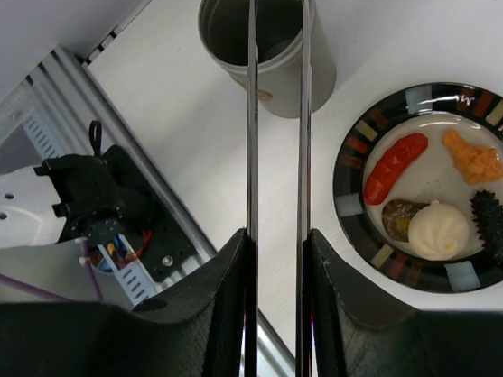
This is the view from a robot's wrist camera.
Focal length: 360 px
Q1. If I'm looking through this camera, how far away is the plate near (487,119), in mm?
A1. The depth is 373 mm.

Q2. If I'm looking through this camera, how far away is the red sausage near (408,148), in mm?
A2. The depth is 376 mm.

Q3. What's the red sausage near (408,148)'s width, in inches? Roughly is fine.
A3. It measures about 1 in.

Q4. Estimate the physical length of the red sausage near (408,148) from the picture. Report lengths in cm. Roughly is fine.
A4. 9 cm end to end.

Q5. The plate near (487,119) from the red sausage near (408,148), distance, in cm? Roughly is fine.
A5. Around 9 cm.

